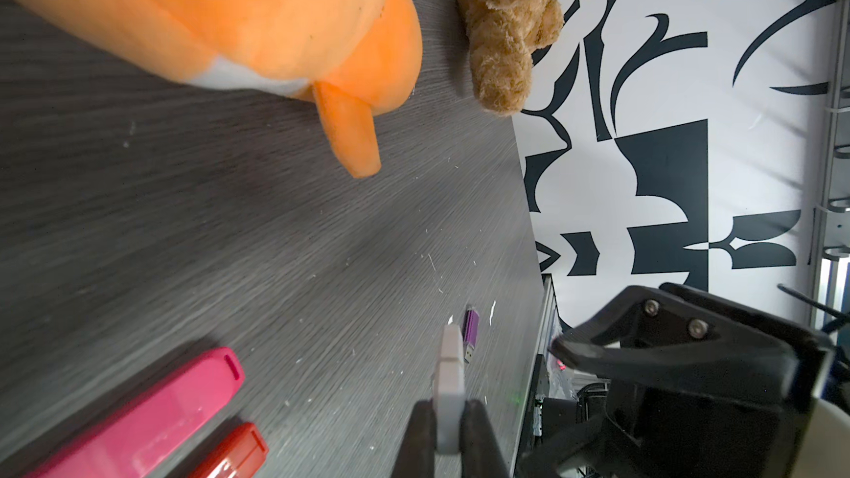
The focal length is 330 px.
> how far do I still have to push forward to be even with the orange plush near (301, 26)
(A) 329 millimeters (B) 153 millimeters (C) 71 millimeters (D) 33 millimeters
(D) 33 millimeters
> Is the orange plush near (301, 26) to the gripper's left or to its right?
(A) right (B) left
(B) left
